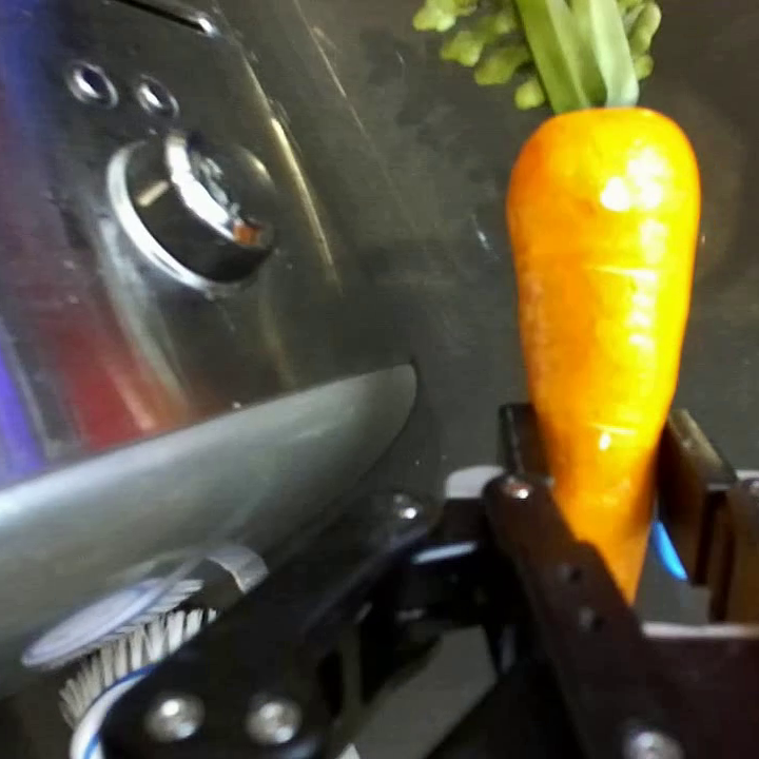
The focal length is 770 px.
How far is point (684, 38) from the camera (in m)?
0.234
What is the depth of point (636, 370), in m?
0.154
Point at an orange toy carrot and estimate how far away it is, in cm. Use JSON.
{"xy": [603, 191], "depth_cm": 14.8}
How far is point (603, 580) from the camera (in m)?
0.097
